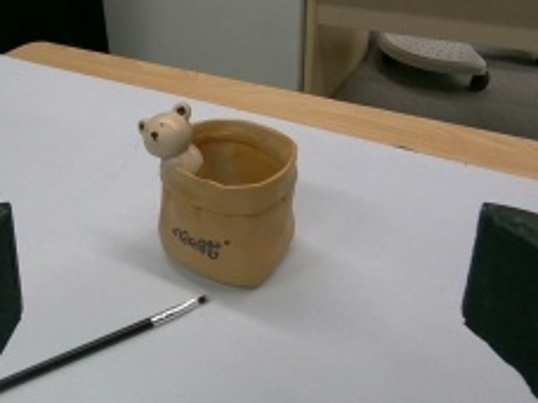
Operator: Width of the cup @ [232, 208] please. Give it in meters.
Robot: 0.074
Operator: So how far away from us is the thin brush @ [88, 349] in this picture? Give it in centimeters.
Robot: 27.6
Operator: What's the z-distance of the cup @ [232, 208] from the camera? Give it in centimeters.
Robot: 26.9
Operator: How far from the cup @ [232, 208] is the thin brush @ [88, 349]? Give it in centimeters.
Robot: 10.9
